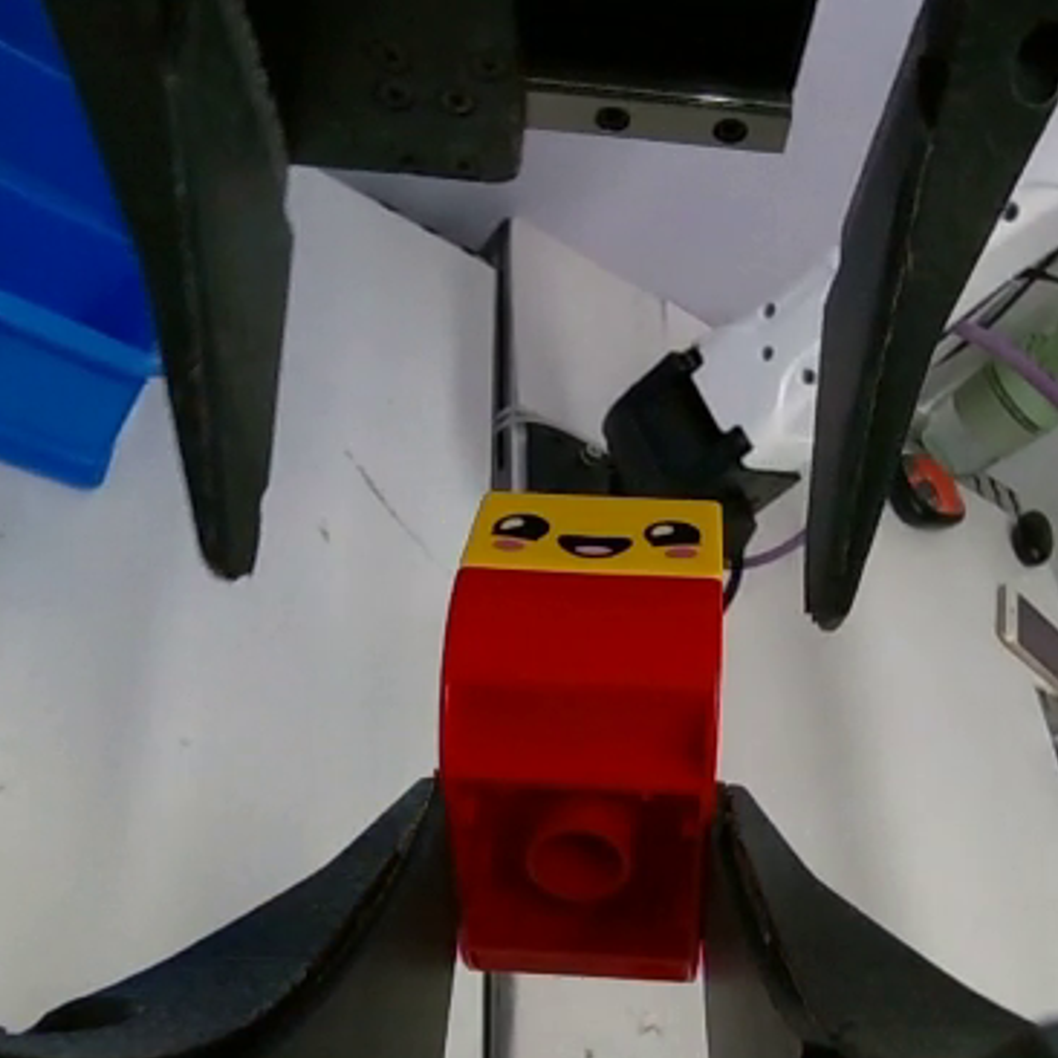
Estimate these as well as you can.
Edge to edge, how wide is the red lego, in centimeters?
3.2 cm or so.
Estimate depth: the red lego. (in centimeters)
Maybe 13.1 cm.
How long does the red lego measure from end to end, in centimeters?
It comes to about 6.2 cm.
